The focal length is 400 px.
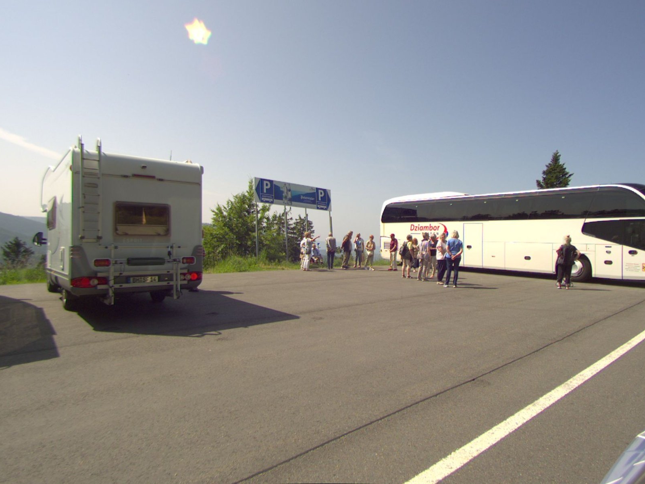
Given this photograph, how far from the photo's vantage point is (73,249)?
21.5 ft

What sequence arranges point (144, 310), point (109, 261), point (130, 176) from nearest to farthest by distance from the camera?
point (109, 261) < point (130, 176) < point (144, 310)

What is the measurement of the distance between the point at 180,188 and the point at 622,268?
13.9 meters

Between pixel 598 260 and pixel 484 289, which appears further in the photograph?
pixel 598 260

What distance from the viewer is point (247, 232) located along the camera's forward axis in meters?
22.5

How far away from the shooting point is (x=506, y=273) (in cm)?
1688

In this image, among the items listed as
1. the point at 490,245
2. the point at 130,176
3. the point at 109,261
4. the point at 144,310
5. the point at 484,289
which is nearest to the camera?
the point at 109,261

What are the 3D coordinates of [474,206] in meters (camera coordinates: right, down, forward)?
(6.73, -1.50, 17.58)

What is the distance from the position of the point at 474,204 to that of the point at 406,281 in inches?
253

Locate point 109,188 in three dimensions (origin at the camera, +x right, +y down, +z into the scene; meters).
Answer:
(-3.67, -0.88, 6.94)

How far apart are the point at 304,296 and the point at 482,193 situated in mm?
10841

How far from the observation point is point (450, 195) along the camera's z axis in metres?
18.6

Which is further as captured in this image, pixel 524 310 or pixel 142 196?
pixel 524 310

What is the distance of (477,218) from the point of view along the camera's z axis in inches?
680

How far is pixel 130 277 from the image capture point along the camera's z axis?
7.10m

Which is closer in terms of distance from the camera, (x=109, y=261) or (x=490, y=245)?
(x=109, y=261)

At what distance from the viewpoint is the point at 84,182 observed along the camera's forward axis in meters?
6.63

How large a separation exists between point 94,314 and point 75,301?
4.67ft

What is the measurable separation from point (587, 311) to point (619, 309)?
2.60 feet

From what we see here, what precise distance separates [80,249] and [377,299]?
6.22 meters

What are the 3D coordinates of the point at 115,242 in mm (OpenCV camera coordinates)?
(-3585, 6, 6984)

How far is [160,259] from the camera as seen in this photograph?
23.5ft

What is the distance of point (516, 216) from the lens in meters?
15.9
